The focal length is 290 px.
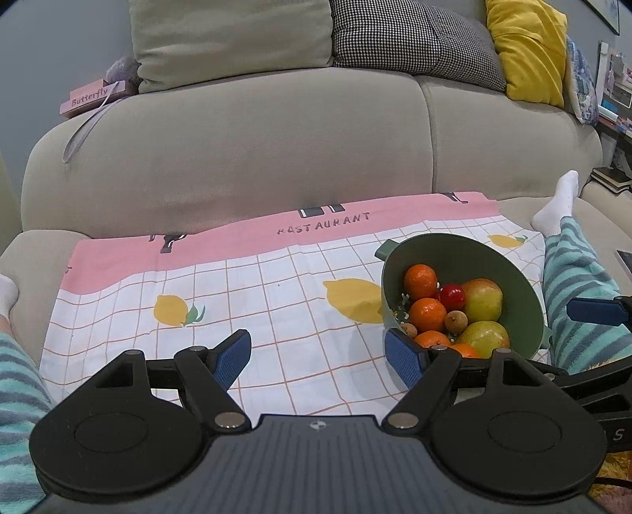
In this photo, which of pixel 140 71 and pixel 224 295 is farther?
pixel 140 71

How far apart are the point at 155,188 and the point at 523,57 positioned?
3.195 feet

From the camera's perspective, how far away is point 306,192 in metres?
0.546

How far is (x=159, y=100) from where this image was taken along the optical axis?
443 millimetres

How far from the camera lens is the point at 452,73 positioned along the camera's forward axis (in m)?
0.543

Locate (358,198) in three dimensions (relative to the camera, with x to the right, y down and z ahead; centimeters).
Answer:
(8.1, -13.2, 57.2)

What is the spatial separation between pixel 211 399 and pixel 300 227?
1.444ft

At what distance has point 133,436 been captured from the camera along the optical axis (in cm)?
4.7

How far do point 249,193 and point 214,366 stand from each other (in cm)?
46.6

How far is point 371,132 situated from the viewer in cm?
53.5

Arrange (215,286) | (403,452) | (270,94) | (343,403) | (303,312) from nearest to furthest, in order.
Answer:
(403,452) → (343,403) → (303,312) → (215,286) → (270,94)

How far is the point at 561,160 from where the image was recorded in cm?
65.1

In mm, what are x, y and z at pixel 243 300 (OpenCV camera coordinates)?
(-95, 46, 367)

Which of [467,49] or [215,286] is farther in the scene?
[467,49]

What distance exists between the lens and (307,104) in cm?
49.7

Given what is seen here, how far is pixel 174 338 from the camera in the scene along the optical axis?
0.319m

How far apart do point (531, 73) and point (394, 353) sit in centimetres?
90.1

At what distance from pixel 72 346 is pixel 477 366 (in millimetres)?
484

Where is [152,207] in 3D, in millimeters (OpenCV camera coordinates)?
(-312, -109, 488)

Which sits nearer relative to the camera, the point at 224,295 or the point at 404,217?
the point at 224,295

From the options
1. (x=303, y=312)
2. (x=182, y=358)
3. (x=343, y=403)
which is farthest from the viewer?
(x=303, y=312)

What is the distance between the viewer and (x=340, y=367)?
296mm

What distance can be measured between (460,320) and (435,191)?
1.351 ft
